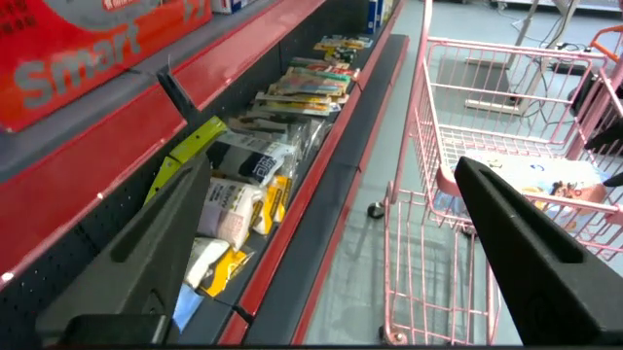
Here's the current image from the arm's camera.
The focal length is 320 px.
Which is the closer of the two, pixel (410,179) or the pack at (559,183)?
pack at (559,183)
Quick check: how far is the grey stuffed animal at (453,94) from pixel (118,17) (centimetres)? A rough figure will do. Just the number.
Not in this picture.
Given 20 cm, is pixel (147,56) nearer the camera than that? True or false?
False.
